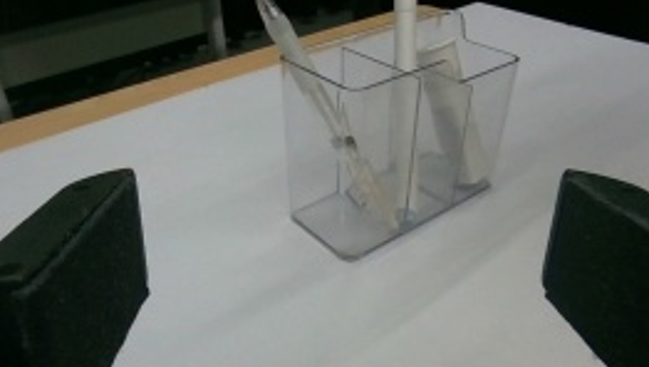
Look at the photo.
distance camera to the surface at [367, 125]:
25.7cm
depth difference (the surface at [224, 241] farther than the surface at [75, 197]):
23.1cm
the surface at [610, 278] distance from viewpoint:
9.3cm
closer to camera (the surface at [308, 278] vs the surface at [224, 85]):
the surface at [308, 278]
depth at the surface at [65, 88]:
195.9cm
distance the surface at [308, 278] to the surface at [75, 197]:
21.2cm
